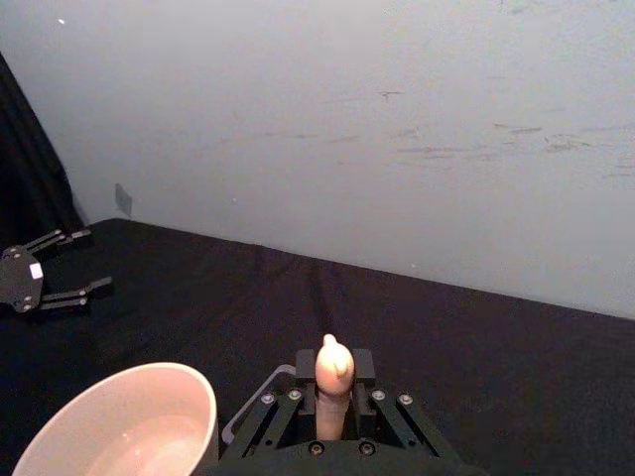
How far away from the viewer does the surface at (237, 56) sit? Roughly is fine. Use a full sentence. The depth of the surface at (237, 56) is 19 inches.
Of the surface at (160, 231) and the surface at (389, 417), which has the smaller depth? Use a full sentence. Of the surface at (160, 231) and the surface at (389, 417), the shallower in depth is the surface at (389, 417).
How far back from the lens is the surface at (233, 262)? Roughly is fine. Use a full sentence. From the viewpoint of this photo, the surface at (233, 262) is 23 inches away.
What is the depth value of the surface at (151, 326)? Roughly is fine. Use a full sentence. The picture puts the surface at (151, 326) at a depth of 19 inches.
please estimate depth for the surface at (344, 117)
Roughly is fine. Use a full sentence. The camera sees the surface at (344, 117) at a depth of 17 inches.
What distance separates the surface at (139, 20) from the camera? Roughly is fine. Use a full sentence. From the lens, the surface at (139, 20) is about 21 inches away.
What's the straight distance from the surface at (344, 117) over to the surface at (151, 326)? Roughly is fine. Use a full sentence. The direct distance between the surface at (344, 117) and the surface at (151, 326) works out to 13 inches.
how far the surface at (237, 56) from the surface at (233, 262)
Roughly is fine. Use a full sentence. The segment joining the surface at (237, 56) and the surface at (233, 262) has a length of 11 inches.
